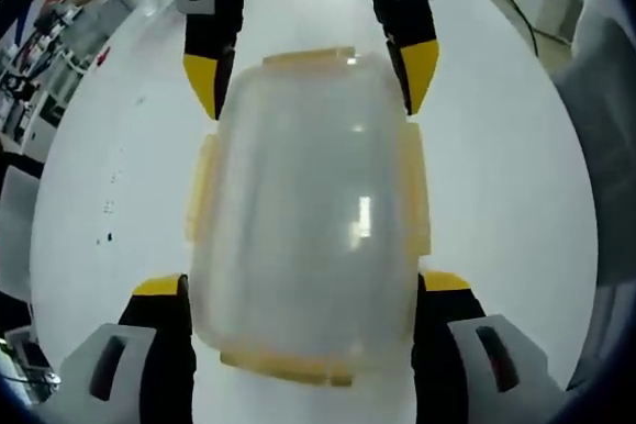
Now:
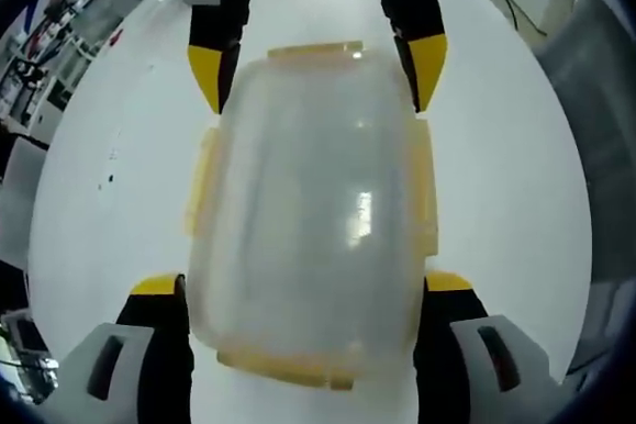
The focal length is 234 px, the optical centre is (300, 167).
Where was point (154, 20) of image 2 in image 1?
[141, 39]
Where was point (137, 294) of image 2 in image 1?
on the gripper
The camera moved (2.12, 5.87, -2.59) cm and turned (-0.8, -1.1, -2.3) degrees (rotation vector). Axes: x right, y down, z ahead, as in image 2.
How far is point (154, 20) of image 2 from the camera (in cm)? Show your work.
Match in image 1: (141, 39)
Lens distortion: too large to triangulate
Estimated depth ≈ 45.1 cm
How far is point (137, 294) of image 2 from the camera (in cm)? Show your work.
Match in image 1: it moves with the camera, so can't triangulate
Estimated depth ≈ 6.7 cm
